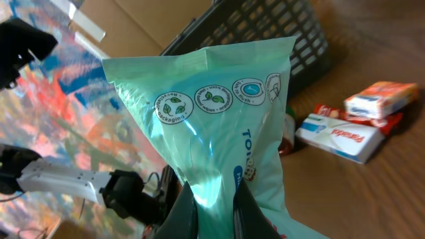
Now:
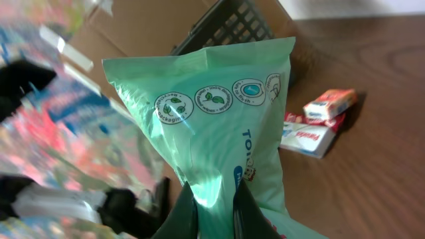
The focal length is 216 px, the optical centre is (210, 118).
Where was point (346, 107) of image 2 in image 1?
[402, 105]
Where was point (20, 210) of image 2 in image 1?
[25, 185]
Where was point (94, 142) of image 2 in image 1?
[105, 117]
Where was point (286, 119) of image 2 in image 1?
[318, 111]
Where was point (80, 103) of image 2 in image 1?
[91, 76]
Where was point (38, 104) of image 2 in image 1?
[50, 74]
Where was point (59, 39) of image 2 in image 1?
[70, 5]
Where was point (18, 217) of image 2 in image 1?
[24, 191]
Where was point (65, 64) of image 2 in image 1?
[76, 33]
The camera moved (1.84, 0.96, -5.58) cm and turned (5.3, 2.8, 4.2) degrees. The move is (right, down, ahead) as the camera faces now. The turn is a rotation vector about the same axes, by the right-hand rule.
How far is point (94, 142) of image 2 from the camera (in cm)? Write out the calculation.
In image 1: (105, 117)
Lens distortion: small
Without the rotation = (105, 117) rotated by (-5.3, -2.8, -4.2) degrees = (92, 146)
Parallax in y = 146 - 142 = 4 px, too small to triangulate
Depth ≈ 109.6 cm
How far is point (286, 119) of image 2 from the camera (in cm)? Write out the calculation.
In image 1: (318, 111)
Lens distortion: small
Without the rotation = (318, 111) rotated by (-5.3, -2.8, -4.2) degrees = (305, 124)
Parallax in x = 305 - 286 = 19 px
Pixels from centre = 305 - 210 = 95 px
Depth = (focal length · move right - pixels from centre · move ahead) / parallax = (216 · 1.84 - 95 · (-5.58)) / 19 = (397.44 - (-530.1)) / 19 = 927.54 / 19 = 48.8 cm
